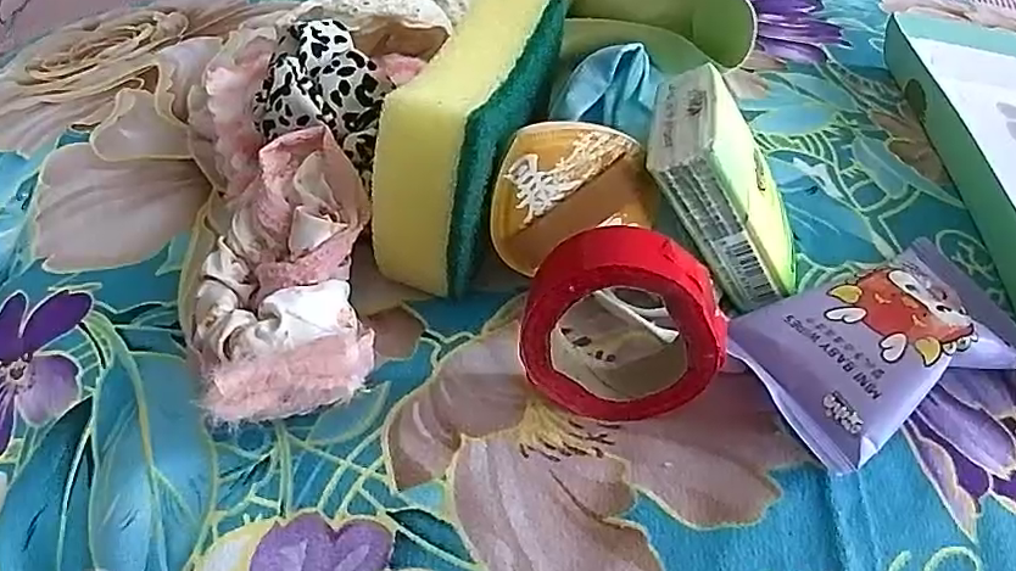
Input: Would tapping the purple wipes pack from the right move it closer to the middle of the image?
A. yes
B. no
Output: A
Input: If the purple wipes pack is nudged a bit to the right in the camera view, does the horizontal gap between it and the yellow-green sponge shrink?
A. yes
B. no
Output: B
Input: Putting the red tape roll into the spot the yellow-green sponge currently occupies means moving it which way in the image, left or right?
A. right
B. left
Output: B
